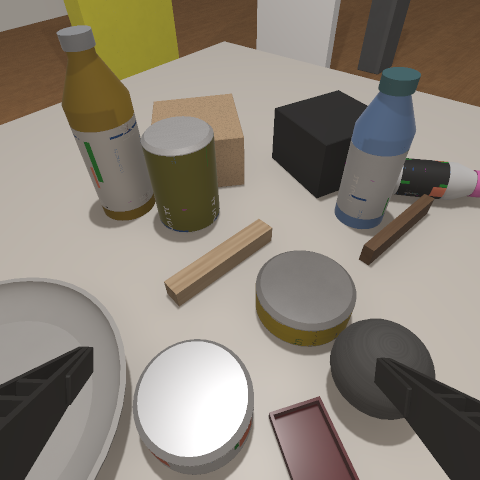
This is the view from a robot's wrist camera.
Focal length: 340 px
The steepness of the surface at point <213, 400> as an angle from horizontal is 0°.
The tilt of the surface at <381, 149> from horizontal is 90°.
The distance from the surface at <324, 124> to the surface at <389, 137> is 11.1 cm.
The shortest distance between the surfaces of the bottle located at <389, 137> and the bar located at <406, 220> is 1.5 cm.
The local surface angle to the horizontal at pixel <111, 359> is 39°.
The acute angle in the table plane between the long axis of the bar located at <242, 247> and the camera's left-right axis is 43°.
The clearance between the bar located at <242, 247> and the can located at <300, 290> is 3.5 cm.
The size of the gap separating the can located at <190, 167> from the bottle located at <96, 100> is 1.4 cm.
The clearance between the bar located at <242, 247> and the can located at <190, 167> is 4.3 cm.
